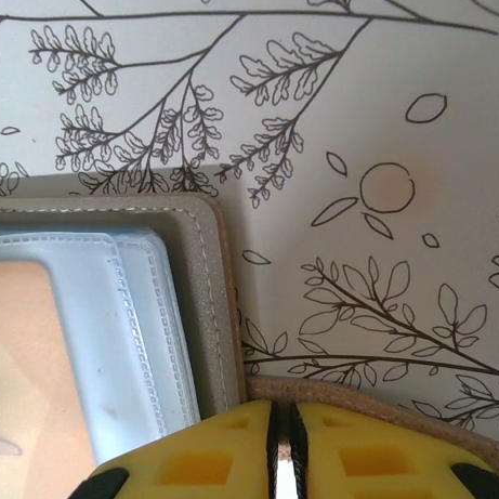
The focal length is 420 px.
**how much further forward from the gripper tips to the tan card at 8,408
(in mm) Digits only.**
9

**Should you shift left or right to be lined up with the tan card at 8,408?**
left

